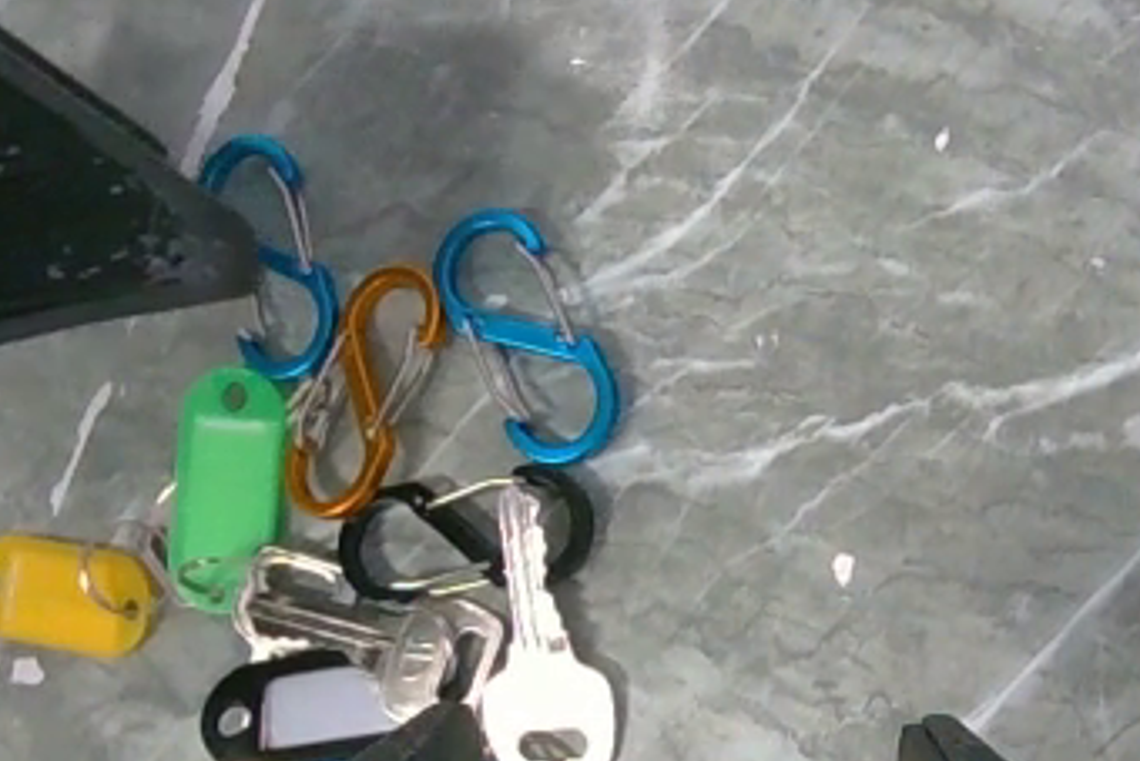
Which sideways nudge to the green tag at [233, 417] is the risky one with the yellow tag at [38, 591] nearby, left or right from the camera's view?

left

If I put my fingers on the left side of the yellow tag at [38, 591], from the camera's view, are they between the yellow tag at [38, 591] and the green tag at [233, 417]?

no

